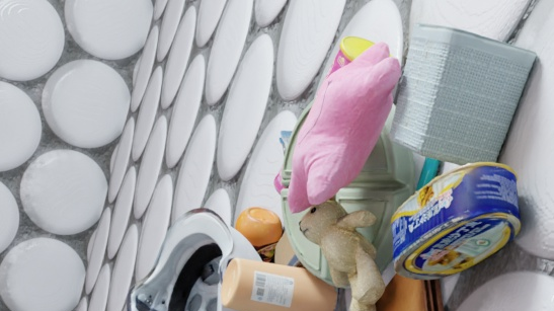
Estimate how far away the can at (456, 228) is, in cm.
79.8
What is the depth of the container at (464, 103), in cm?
83.3
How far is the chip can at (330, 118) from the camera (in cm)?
112.4
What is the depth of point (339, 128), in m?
0.89
